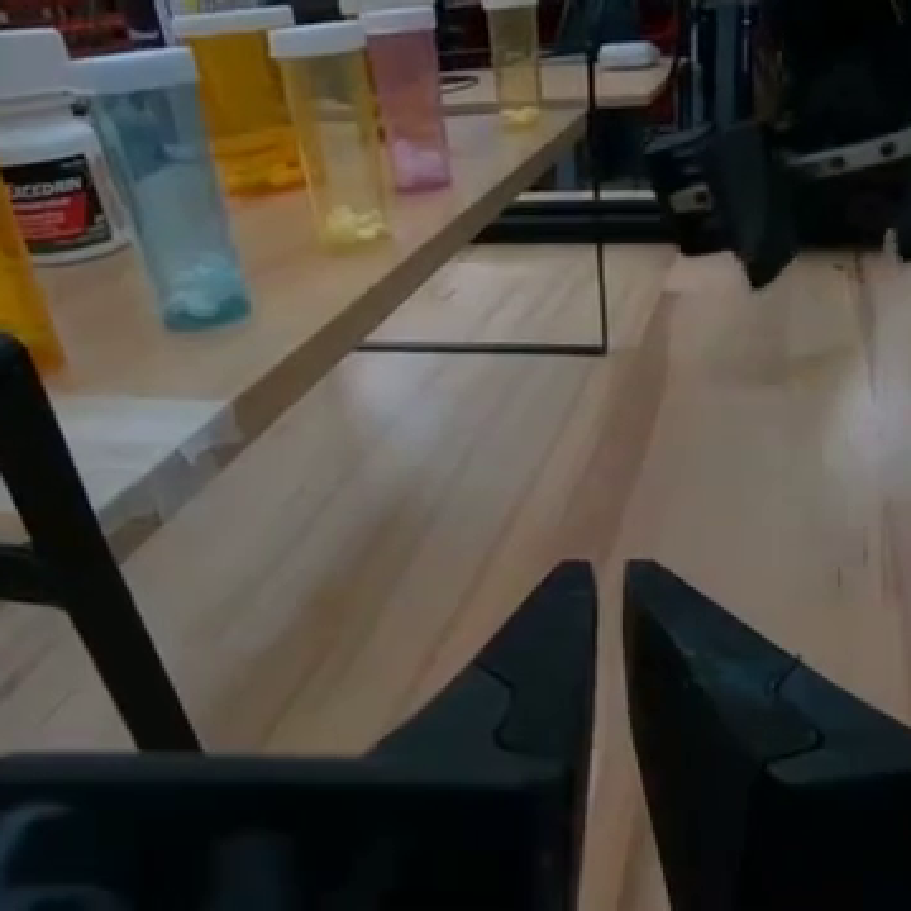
Q: in gripper-cam coordinates, is the yellow vial at (244, 87) an up move or a down move?
A: Up
Q: Estimate the straight-line distance from the gripper tips to the pink vial at (423, 122).
A: 25.1 centimetres
Q: Along the gripper's pointing direction, would the small white bottle lie beyond a 11 centimetres advance?
A: Yes
Q: Along the approach direction, how far must the gripper still advance to reach the yellow vial at (244, 87)?
A: 24.9 centimetres
Q: Tell me the horizontal and vertical moves to align the end effector with the small white bottle.
A: Left 16.7 centimetres, up 6.4 centimetres
Q: How far is the yellow vial at (244, 87) displaced sideways from the gripper fingers?
A: Left 12.7 centimetres
